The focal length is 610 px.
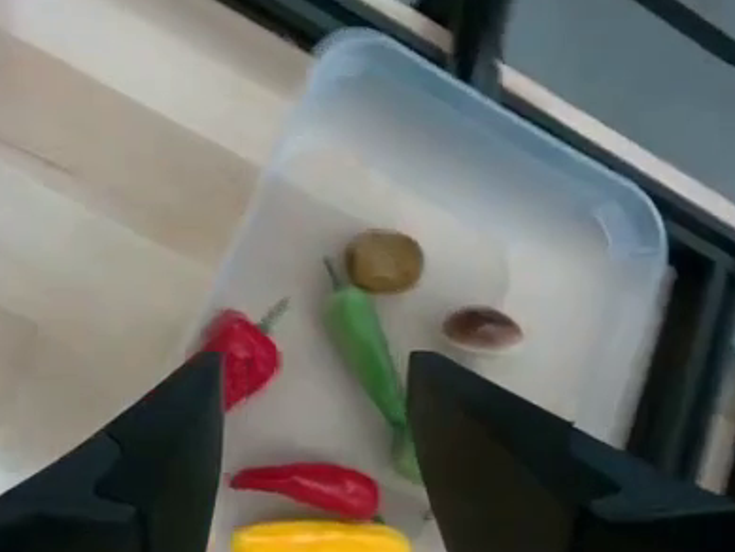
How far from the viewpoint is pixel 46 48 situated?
0.207 metres

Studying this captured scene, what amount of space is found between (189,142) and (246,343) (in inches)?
3.20

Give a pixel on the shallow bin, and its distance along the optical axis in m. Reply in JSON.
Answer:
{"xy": [618, 208], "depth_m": 0.220}

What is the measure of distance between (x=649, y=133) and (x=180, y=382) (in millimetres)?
1653

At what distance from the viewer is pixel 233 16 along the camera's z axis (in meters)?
0.237

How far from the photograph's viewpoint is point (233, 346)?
0.196m

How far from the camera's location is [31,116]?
0.202 meters

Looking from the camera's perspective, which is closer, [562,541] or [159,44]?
[562,541]

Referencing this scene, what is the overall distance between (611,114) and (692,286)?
135.0 centimetres

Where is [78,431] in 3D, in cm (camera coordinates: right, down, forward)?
(-9.8, 5.3, 19.6)

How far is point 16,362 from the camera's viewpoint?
19.1 cm

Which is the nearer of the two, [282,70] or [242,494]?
[242,494]

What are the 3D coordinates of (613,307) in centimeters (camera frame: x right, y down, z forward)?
(8.6, 1.1, 23.4)

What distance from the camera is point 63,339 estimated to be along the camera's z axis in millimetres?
198

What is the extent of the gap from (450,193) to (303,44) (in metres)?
0.083

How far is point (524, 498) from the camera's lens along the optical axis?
0.077 metres

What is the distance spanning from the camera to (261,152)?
234 millimetres

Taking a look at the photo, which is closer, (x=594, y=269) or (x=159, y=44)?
(x=159, y=44)
